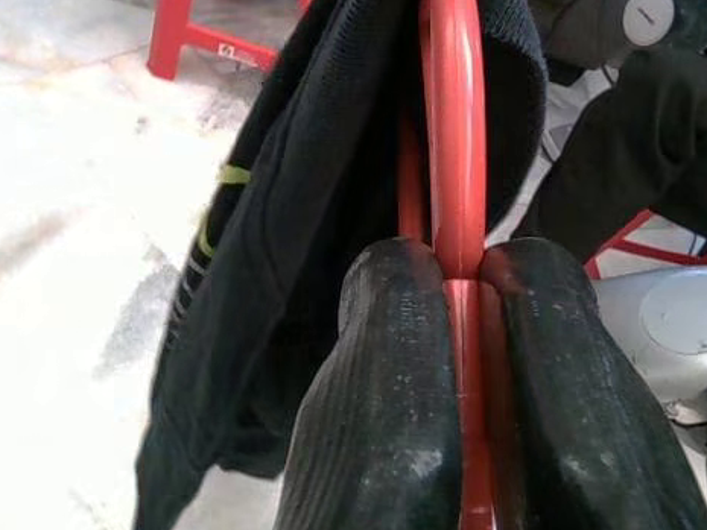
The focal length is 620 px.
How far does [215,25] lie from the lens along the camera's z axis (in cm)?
131.4

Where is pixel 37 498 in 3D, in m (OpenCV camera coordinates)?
(-0.368, 0.274, 0.774)

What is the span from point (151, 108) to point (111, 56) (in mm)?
142

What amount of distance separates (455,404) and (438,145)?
4.1 cm

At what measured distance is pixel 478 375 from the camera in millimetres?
77

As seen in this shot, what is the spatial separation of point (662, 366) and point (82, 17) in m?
1.256

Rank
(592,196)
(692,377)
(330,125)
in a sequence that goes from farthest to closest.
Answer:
(592,196) → (692,377) → (330,125)

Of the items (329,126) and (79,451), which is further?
(79,451)

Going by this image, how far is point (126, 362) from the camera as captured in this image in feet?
2.920

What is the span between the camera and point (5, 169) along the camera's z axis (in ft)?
3.246

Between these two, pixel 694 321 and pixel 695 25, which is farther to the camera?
pixel 695 25

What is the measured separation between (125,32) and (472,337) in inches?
51.97

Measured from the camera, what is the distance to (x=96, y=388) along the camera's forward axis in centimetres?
86.0

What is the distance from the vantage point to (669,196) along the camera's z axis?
0.657 meters

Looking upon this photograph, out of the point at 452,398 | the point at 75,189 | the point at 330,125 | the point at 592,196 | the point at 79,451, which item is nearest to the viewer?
the point at 452,398

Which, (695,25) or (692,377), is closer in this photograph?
(692,377)

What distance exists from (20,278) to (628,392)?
0.978m

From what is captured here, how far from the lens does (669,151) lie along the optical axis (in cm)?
60.8

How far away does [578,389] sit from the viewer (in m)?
0.060

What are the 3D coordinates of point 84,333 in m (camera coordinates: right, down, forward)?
(-0.371, 0.094, 0.895)

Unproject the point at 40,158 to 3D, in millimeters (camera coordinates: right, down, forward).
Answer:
(-499, -172, 1022)

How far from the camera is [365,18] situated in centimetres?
11.0

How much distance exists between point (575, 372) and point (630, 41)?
3.420 feet
